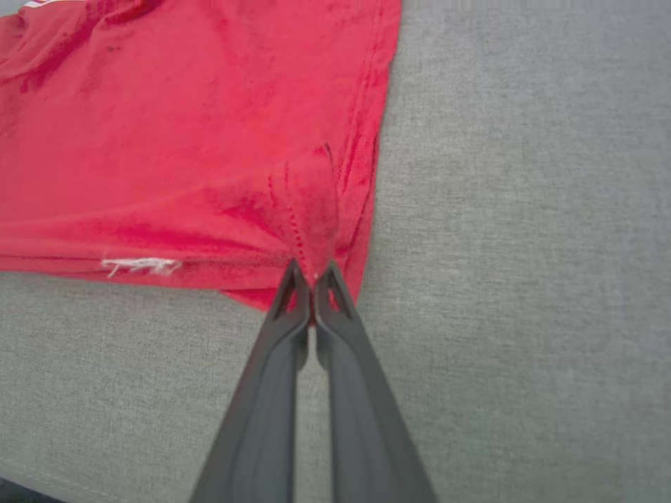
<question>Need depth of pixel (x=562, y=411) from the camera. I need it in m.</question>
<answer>0.14 m</answer>
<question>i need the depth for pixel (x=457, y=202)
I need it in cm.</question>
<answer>18 cm</answer>
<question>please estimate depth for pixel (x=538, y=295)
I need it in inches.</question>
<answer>6 in</answer>
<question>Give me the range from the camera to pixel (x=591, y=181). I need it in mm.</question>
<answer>174 mm</answer>
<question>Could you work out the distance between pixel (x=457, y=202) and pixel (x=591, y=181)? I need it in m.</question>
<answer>0.06 m</answer>
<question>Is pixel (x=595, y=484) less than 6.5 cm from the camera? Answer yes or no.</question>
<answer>no</answer>
